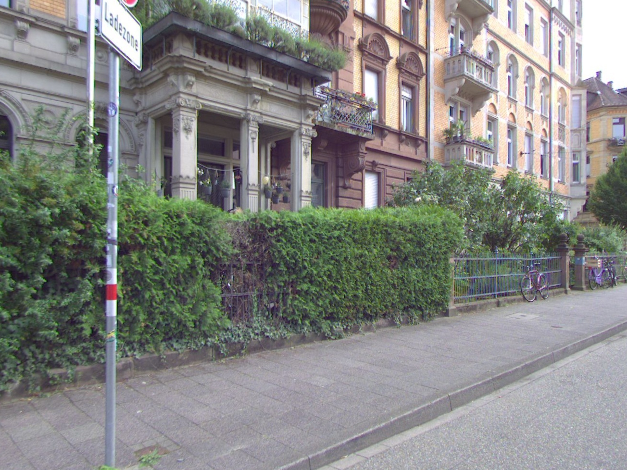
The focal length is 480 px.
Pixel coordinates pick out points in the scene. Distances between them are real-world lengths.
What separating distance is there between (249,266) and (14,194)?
10.2ft

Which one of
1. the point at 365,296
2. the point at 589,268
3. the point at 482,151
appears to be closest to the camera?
the point at 365,296

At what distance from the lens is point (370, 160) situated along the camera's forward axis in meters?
17.8

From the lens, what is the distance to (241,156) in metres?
11.6

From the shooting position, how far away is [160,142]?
1183 cm

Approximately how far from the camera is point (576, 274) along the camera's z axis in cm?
1676

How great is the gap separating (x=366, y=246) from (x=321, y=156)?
8541mm

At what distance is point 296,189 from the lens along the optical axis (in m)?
12.6

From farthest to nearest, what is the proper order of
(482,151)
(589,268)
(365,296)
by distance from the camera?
(482,151)
(589,268)
(365,296)

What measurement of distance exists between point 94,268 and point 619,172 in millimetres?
40973

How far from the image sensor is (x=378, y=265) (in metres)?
8.20

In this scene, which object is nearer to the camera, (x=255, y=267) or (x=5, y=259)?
(x=5, y=259)

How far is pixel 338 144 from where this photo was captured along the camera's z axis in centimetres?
1656

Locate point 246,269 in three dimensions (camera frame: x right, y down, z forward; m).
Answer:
(-0.93, 0.46, 6.62)

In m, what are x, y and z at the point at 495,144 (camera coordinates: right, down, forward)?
(9.76, -4.64, 25.75)

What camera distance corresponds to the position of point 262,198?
45.0 ft

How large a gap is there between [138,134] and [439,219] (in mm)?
7324

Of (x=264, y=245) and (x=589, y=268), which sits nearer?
(x=264, y=245)

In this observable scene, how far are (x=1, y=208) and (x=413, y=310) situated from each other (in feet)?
22.6

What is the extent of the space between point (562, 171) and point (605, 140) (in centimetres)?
2087

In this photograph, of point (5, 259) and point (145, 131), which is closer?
point (5, 259)

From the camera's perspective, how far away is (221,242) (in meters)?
5.95

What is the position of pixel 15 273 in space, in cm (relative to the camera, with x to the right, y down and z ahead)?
(-289, 36, 458)
